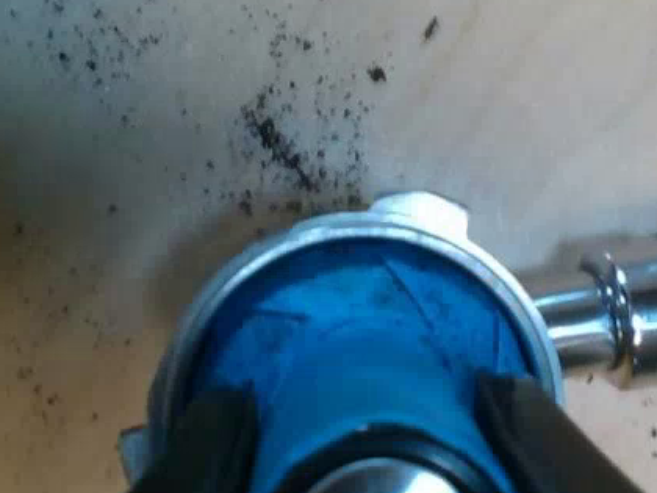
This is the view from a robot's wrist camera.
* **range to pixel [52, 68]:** 17 centimeters
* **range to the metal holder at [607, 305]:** 16 centimeters
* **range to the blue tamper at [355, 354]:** 11 centimeters
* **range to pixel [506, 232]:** 18 centimeters
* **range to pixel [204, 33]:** 17 centimeters
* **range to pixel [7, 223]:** 17 centimeters
